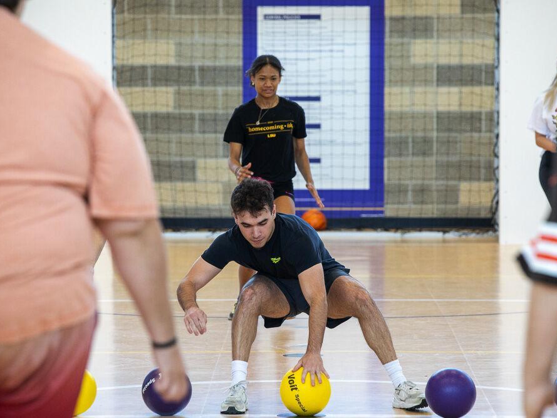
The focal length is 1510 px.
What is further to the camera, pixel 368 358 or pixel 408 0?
pixel 408 0

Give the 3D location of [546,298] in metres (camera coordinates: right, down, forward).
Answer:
(0.48, 0.16, 2.70)

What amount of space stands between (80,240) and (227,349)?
6742mm

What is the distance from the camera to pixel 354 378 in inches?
317

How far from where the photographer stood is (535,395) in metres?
2.79

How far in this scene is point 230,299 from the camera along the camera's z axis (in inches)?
499

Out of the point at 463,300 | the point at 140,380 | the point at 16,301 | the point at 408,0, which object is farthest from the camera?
the point at 408,0

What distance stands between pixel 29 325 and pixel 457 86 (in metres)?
19.2

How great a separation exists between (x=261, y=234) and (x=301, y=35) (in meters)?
14.3

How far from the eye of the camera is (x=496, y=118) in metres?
21.0

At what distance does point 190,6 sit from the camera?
2163 centimetres

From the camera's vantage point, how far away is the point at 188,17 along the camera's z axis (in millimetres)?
21613

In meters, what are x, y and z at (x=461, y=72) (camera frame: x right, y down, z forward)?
(2.59, -1.93, 21.41)

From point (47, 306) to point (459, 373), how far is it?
4356 millimetres

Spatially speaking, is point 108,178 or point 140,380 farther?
point 140,380

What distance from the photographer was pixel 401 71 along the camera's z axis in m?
21.5

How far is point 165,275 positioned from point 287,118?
8.46m

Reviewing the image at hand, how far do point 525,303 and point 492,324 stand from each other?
5.75ft

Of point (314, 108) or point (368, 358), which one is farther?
point (314, 108)

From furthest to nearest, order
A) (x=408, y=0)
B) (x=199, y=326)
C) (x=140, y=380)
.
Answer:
(x=408, y=0), (x=140, y=380), (x=199, y=326)

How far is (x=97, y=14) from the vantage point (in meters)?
18.2

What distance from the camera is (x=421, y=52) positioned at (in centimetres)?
2144

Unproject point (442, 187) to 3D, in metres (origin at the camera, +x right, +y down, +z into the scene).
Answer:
(2.35, -0.32, 21.77)
